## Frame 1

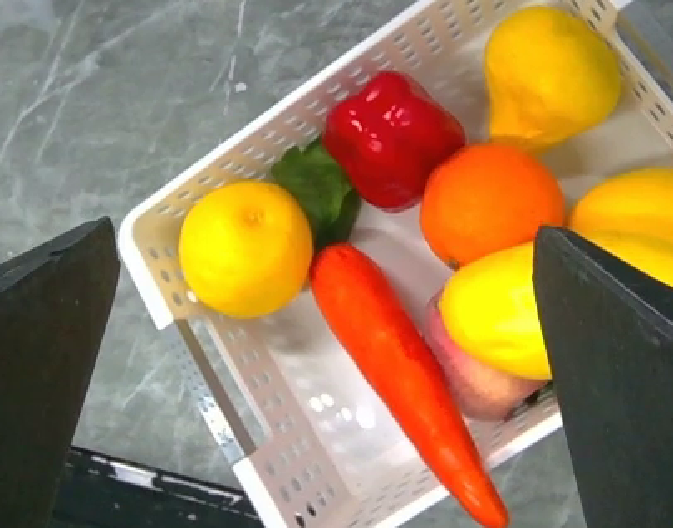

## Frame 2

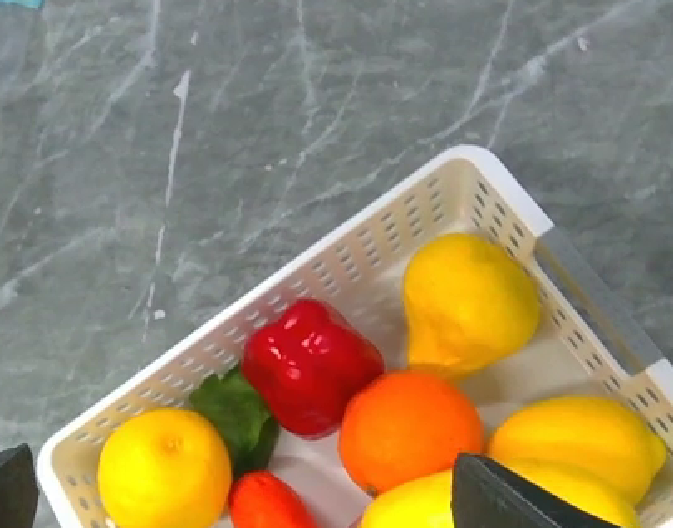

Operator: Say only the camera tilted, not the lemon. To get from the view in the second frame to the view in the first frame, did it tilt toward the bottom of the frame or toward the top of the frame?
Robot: toward the bottom of the frame
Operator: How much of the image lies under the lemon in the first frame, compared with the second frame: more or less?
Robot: more
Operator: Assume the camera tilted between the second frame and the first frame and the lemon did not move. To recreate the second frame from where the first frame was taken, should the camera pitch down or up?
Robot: up
